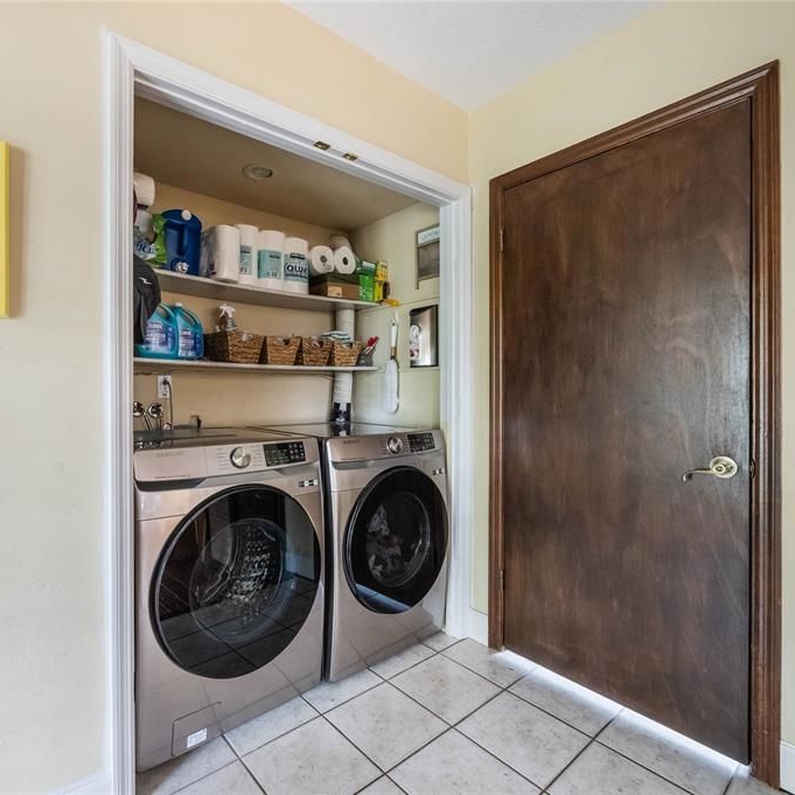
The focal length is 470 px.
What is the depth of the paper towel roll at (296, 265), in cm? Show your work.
Edge pixels: (296, 237), (296, 293)
Physical size ≈ 27.3 cm
Apparent size = 293 - 237 = 56 px
Depth = focal length * physical size / apparent size = 470 * 27.3 / 56 = 229.1 cm
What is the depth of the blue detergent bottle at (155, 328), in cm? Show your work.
Edge pixels: (162, 303), (162, 358)
Physical size ≈ 22.7 cm
Apparent size = 358 - 303 = 55 px
Depth = focal length * physical size / apparent size = 470 * 22.7 / 55 = 194.0 cm
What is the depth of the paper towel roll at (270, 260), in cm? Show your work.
Edge pixels: (271, 230), (269, 288)
Physical size ≈ 27.3 cm
Apparent size = sqrt((271 - 269)^2 + (288 - 230)^2) = 58 px
Depth = focal length * physical size / apparent size = 470 * 27.3 / 58 = 221.2 cm
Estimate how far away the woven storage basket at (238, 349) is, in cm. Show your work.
Edge pixels: (205, 344), (262, 348)
Physical size ≈ 25.9 cm
Apparent size = sqrt((262 - 205)^2 + (348 - 344)^2) = 57 px
Depth = focal length * physical size / apparent size = 470 * 25.9 / 57 = 213.6 cm
